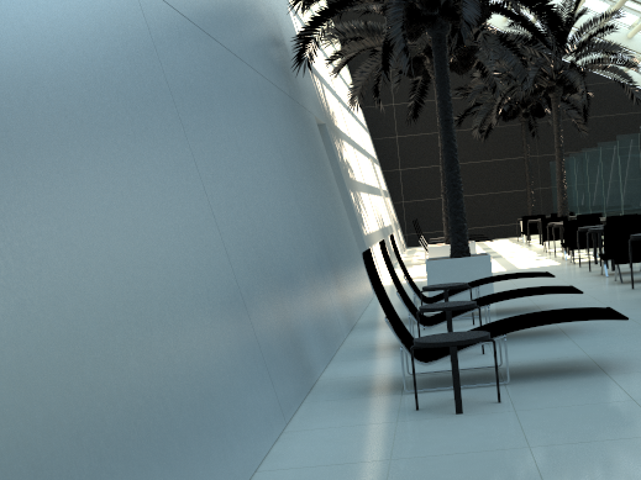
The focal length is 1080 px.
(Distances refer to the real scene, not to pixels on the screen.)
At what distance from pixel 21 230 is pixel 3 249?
246 millimetres

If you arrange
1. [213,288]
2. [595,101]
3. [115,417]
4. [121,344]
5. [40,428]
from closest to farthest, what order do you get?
[40,428] → [115,417] → [121,344] → [213,288] → [595,101]

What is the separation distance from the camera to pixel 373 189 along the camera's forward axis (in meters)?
30.7

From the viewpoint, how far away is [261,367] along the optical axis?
7.49 meters

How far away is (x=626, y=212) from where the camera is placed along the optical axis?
79.6 feet

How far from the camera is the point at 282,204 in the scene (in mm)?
11285

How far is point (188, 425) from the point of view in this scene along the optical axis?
5323mm

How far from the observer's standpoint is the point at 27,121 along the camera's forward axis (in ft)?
15.2

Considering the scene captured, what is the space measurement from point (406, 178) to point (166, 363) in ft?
120

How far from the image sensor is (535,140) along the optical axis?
4087 centimetres

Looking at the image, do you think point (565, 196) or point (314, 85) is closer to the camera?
point (314, 85)

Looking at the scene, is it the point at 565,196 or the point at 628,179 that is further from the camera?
the point at 565,196

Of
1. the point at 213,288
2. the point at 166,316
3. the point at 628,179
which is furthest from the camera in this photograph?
the point at 628,179

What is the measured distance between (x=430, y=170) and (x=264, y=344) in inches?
1336

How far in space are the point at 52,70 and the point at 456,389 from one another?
3.57 meters

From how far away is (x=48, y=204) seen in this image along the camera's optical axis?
178 inches

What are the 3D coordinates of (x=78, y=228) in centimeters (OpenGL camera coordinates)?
(-104, 4, -477)

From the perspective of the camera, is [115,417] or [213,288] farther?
[213,288]

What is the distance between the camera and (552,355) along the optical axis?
9.64m

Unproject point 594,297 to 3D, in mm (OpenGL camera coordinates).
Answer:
(3760, -788, -14540)

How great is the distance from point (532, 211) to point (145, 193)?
108 feet

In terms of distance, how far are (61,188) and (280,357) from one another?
385 centimetres

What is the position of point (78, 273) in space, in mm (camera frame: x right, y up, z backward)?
(-998, -146, -4570)
